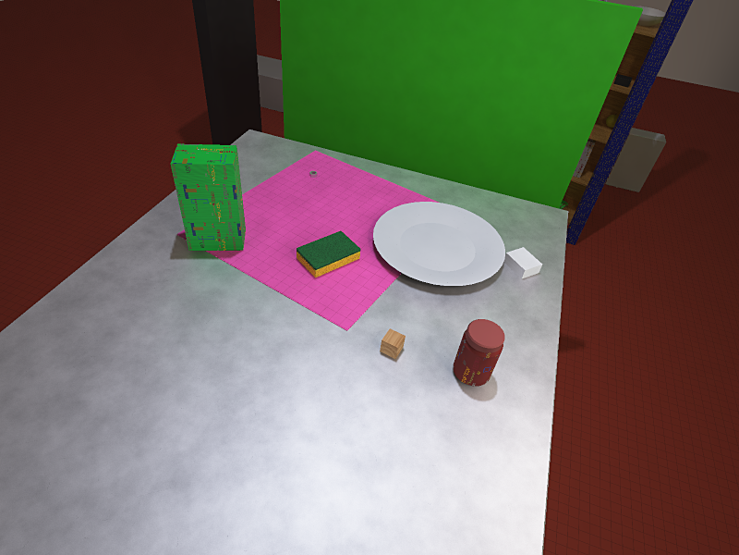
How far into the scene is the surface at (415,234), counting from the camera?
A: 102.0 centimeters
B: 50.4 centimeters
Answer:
A
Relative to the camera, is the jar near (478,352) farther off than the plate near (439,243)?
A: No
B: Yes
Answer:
A
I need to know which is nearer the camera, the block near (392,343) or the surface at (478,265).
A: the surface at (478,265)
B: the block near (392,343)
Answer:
B
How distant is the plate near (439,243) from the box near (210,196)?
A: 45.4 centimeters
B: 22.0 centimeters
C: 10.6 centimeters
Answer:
A
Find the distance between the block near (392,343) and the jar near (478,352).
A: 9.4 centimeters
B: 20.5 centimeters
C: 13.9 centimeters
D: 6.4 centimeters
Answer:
C
